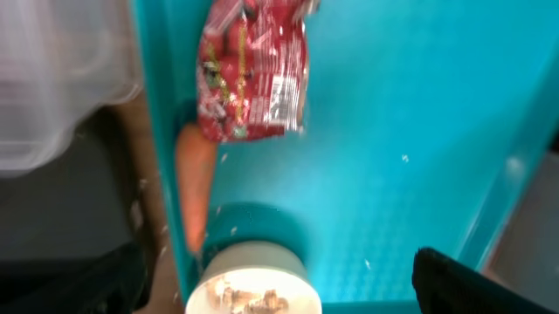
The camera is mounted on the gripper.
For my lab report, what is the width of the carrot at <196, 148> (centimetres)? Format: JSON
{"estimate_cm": 2.4}
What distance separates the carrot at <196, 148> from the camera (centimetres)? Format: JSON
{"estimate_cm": 19.7}
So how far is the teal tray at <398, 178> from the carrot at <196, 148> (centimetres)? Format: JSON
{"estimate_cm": 17.0}
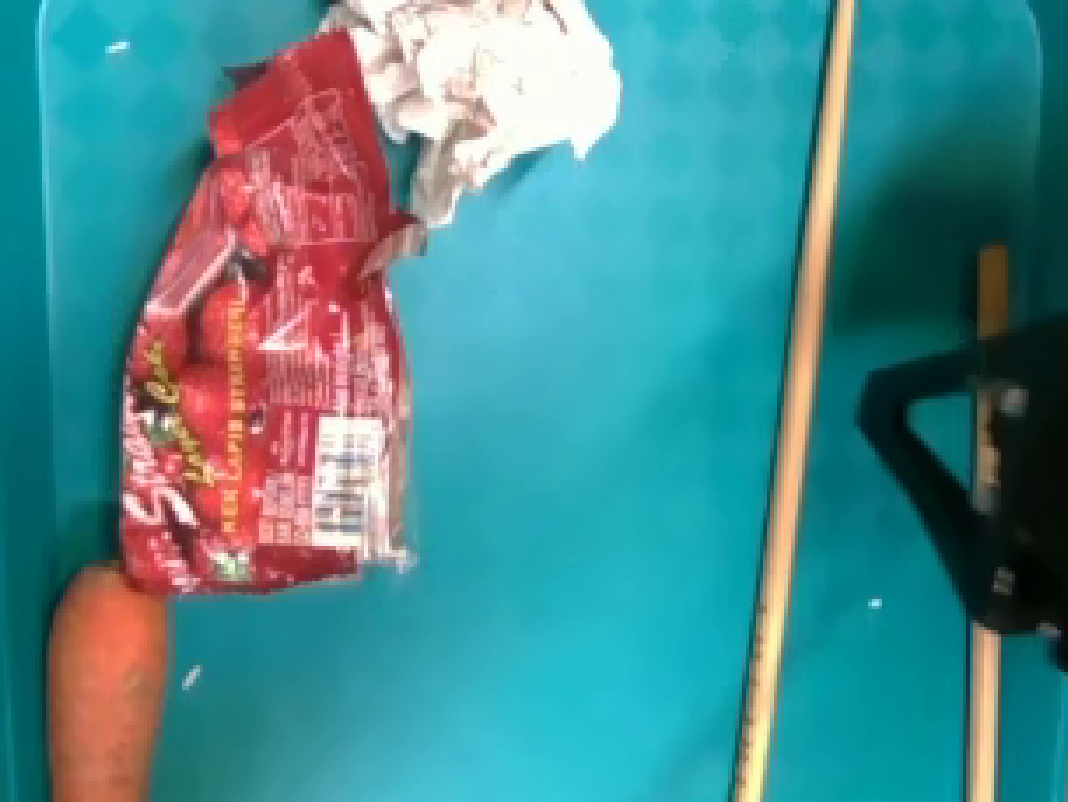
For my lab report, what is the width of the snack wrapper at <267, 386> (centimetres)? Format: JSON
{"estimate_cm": 6.0}
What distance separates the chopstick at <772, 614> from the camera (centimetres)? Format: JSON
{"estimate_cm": 32.8}
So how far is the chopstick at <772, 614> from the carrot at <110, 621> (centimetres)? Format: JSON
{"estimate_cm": 18.3}
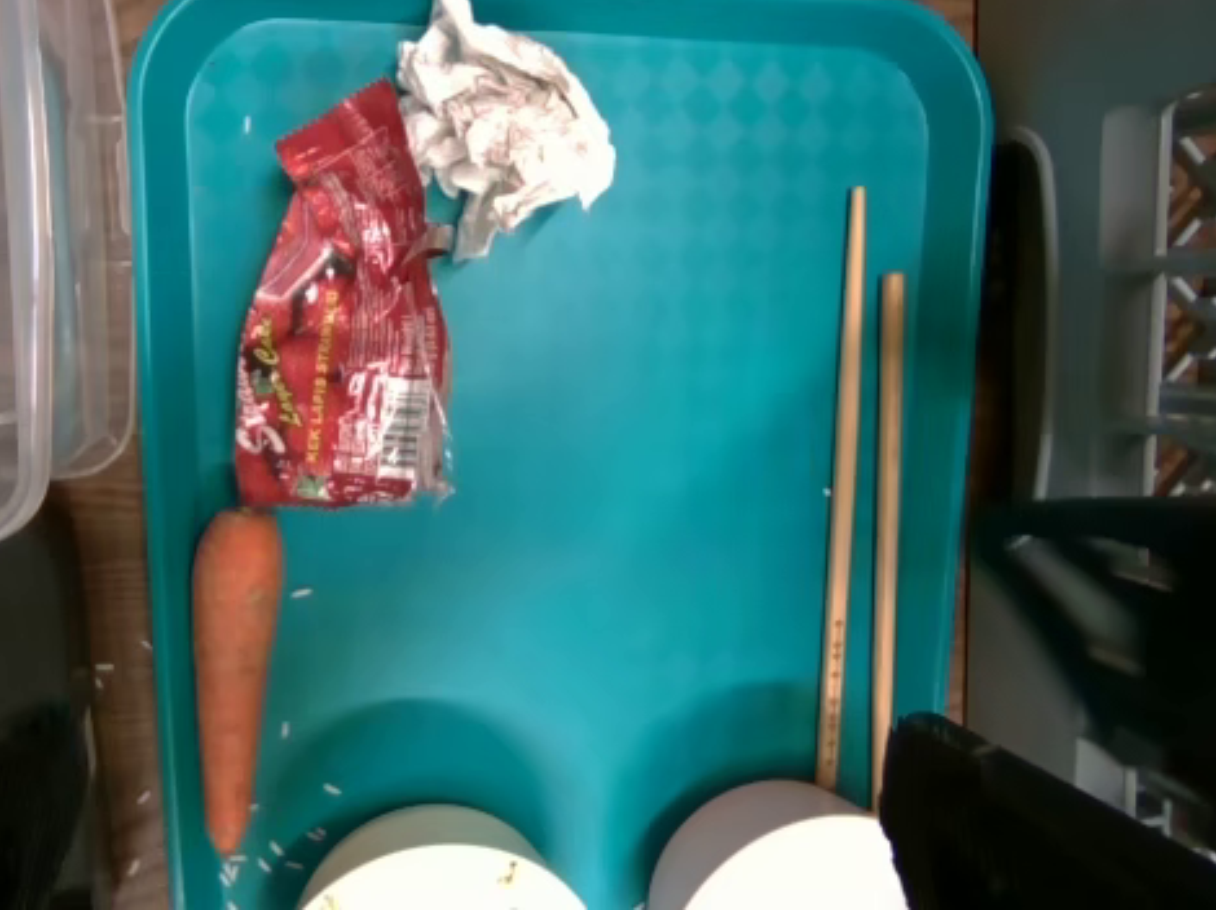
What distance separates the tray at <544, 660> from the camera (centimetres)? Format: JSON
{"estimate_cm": 32.6}
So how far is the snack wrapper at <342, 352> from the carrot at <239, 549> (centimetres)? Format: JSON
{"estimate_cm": 7.3}
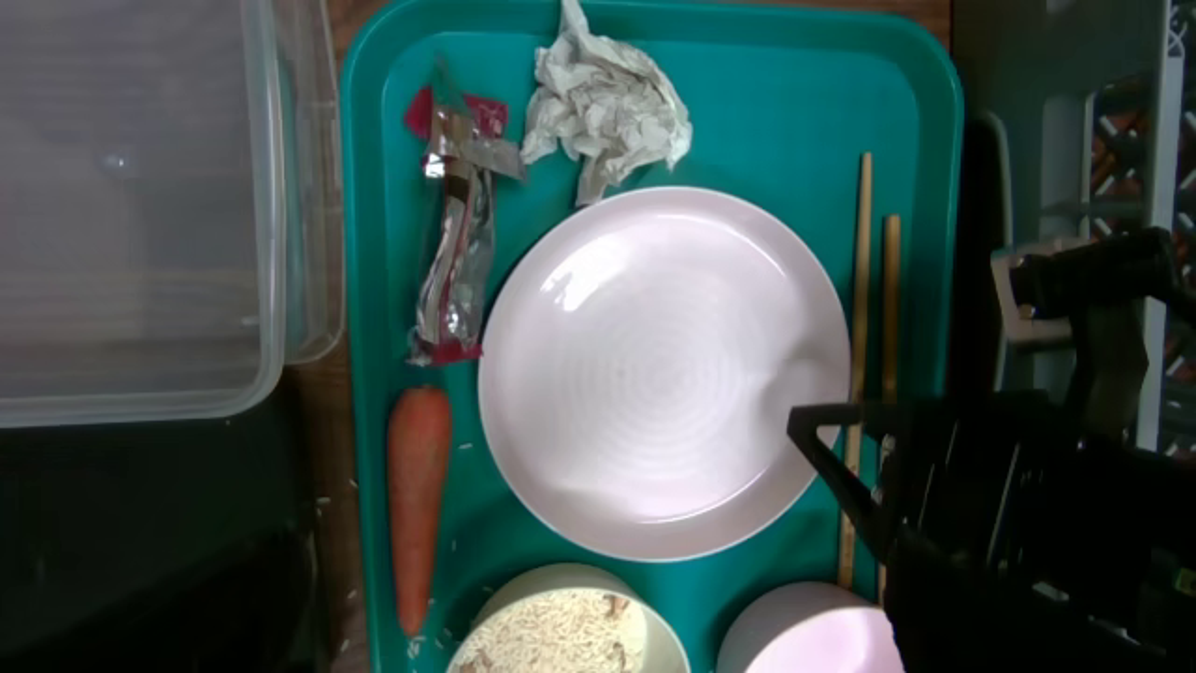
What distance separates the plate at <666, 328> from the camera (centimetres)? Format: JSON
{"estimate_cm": 31.2}
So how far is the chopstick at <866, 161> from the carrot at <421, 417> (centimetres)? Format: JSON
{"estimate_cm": 25.9}
